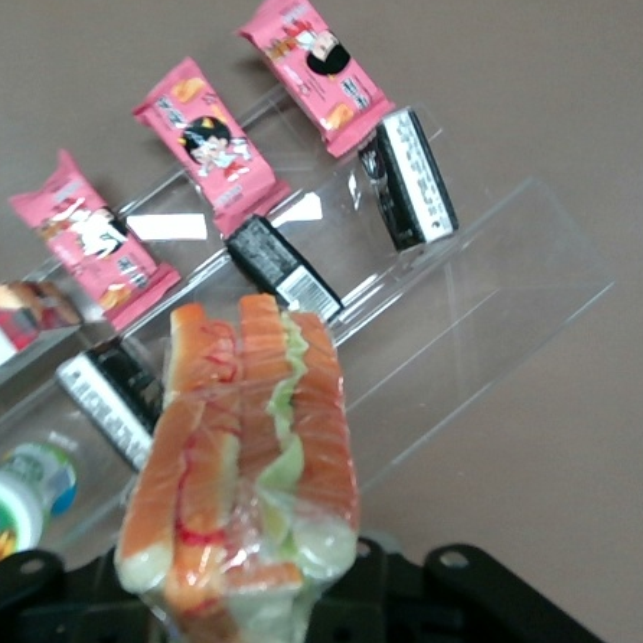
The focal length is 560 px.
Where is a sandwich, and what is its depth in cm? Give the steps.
Position in the image: (242, 469)
Edges: (149, 455), (358, 506)
Apparent size = √((358 - 149)² + (506 - 455)²) = 215 px
True size ≈ 4.0 cm
Depth = focal length · true size / apparent size = 560 · 4.0 / 215 = 10.4 cm
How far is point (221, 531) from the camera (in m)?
0.091
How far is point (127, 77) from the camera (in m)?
0.442
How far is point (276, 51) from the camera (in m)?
0.385
